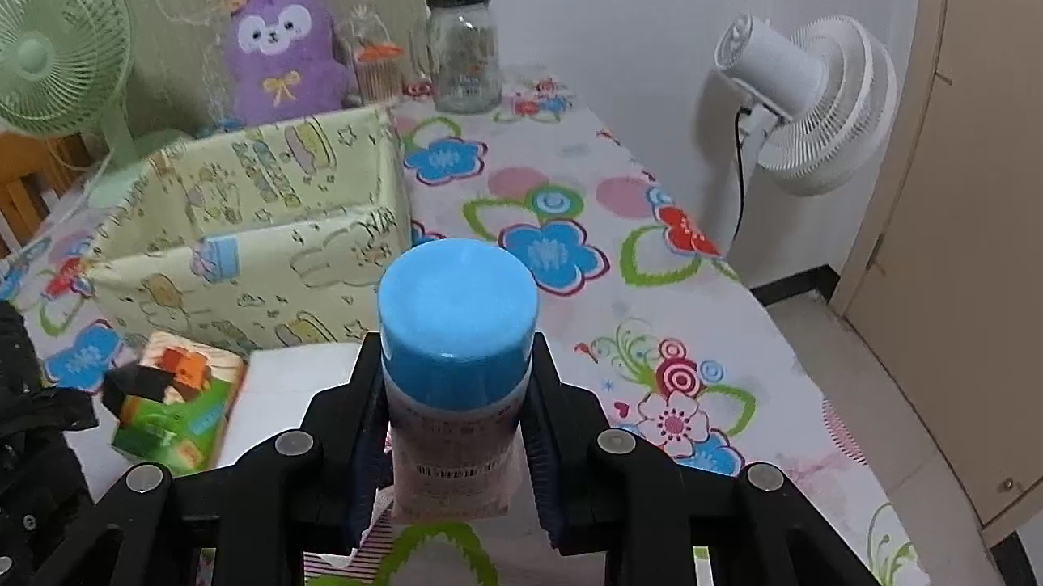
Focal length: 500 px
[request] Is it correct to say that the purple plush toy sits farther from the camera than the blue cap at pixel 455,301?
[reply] Yes.
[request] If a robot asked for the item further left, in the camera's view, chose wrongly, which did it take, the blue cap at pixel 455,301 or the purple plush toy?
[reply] The blue cap.
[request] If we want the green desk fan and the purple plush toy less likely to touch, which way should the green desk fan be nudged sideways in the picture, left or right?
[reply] Left.
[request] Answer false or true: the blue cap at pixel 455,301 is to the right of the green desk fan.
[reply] True.
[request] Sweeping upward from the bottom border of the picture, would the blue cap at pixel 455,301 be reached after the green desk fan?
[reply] No.
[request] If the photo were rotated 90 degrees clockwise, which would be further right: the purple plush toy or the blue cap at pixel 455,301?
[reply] The purple plush toy.
